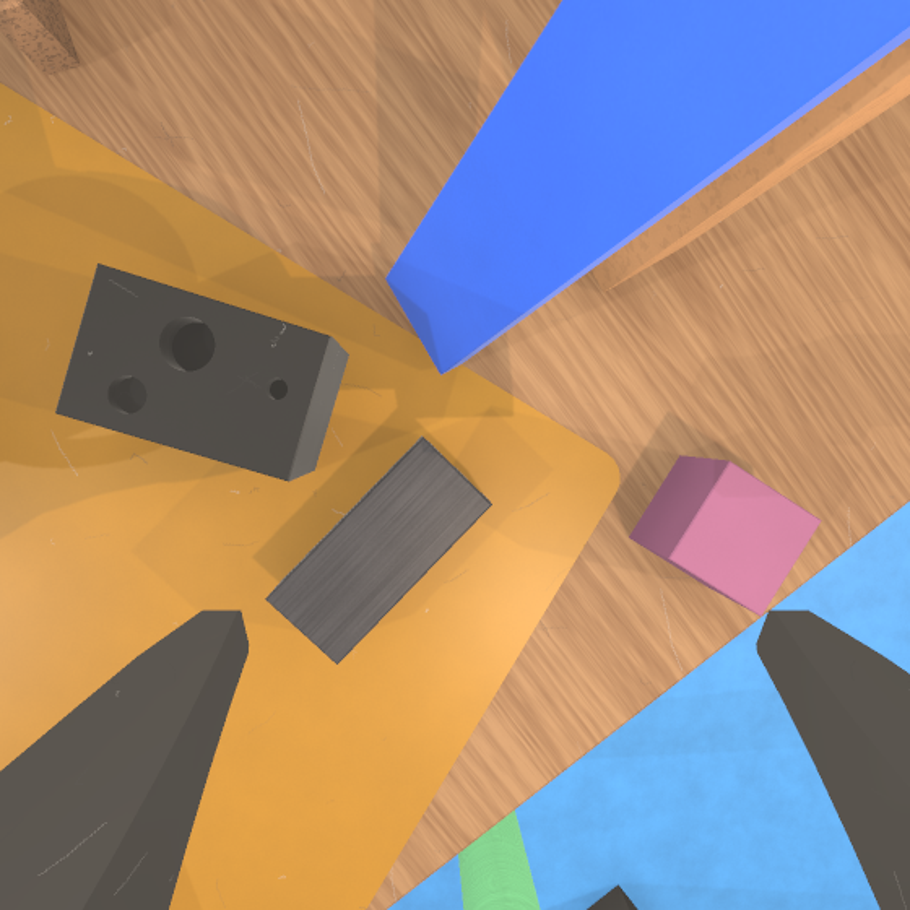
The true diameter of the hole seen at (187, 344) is 1.6 centimeters.
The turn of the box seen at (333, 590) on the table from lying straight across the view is 46°.
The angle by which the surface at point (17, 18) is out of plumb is 0°.
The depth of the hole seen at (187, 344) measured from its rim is 0.9 centimeters.
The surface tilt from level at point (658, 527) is 90°.
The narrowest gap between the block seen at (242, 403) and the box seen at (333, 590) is 2.0 centimeters.
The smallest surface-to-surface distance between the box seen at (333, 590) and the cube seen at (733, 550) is 6.0 centimeters.
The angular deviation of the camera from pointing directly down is 5°.
